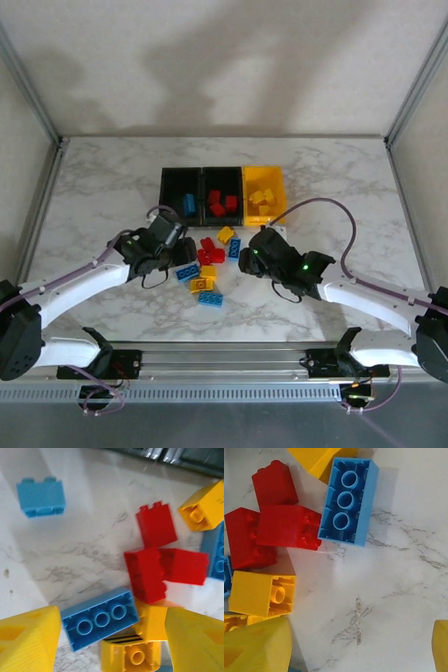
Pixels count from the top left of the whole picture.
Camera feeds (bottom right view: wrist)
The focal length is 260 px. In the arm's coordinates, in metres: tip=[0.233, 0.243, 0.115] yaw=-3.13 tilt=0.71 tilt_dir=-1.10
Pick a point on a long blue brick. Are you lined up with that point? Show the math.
Long blue brick: at (347, 501)
Where the gripper would land if it went straight down: (414, 608)
Error right in the image ≈ -0.044 m
Error up in the image ≈ 0.079 m
Image right, in the arm's axes = (cos(yaw), sin(yaw)) = (cos(-3.13), sin(-3.13)) = (-1.000, -0.012)
Image up, in the arm's axes = (-sin(yaw), cos(yaw)) = (0.012, -1.000)
Move = error right * image right + error up * image up = -0.044 * (-1.000, -0.012) + 0.079 * (0.012, -1.000) = (0.045, -0.078) m
New position = tip + move = (0.233, 0.243) + (0.045, -0.078) = (0.278, 0.165) m
Distance to move = sqrt(0.045^2 + (-0.078)^2) = 0.090 m
Lined up (within 0.02 m)? 0.090 >= 0.02, so no
